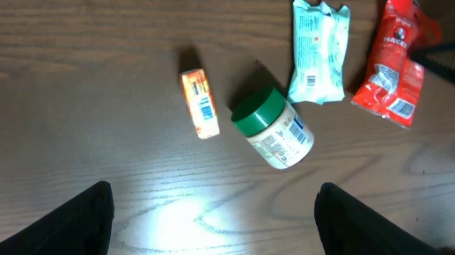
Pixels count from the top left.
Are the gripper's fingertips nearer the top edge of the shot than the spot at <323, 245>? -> Yep
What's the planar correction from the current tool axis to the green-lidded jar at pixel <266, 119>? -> Right by 5.9 cm, then down by 8.7 cm
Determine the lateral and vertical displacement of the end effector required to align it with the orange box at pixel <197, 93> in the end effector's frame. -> Left by 1.6 cm, then down by 6.0 cm
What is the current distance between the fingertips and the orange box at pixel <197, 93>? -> 21.6 cm
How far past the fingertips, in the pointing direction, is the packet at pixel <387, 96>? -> 27.1 cm
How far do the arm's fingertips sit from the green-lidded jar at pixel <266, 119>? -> 22.6 cm
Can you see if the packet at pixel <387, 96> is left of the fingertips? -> Nope
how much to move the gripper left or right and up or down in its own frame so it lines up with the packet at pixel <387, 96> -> Right by 23.4 cm, then down by 9.4 cm
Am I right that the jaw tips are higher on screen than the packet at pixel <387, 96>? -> Nope
